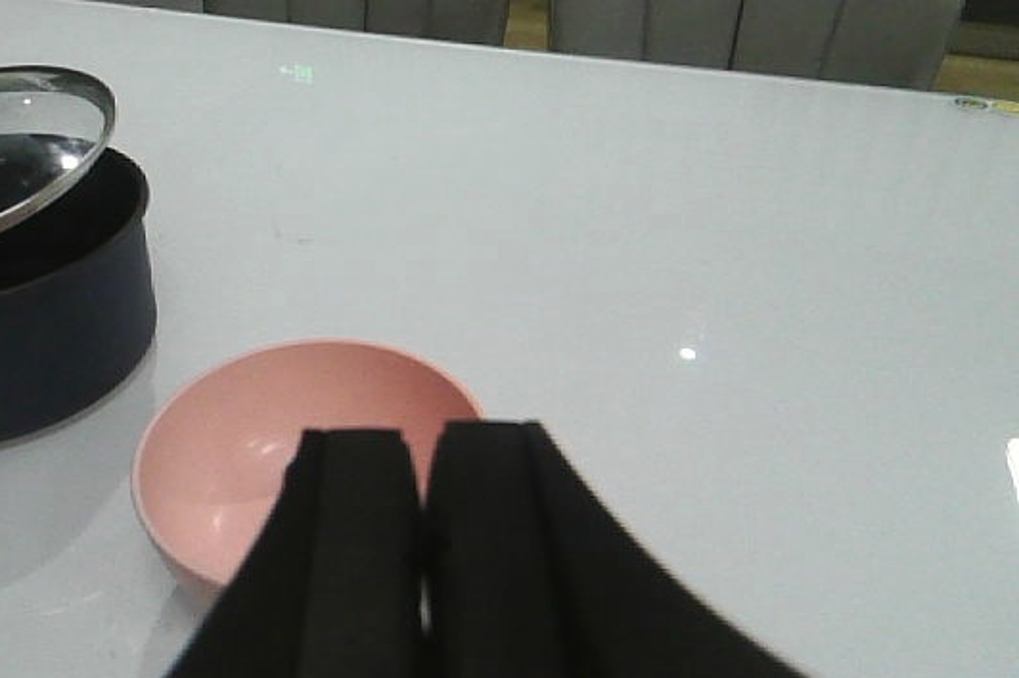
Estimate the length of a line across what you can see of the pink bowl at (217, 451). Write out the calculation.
Real size ≈ 13.4 cm
Edge pixels: (140, 513), (438, 372)
Size in pixels = √((438 − 140)² + (513 − 372)²) = 330 px
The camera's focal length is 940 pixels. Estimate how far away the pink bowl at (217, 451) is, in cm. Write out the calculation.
Depth = focal length × real size / size in pixels = 940 × 13.4 / 330 = 38.2 cm
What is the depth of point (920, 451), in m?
0.44
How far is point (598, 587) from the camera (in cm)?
7.5
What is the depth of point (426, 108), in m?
0.78
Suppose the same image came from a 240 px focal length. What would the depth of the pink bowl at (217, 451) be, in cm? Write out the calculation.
Depth = focal length × real size / size in pixels = 240 × 13.4 / 330 = 9.7 cm
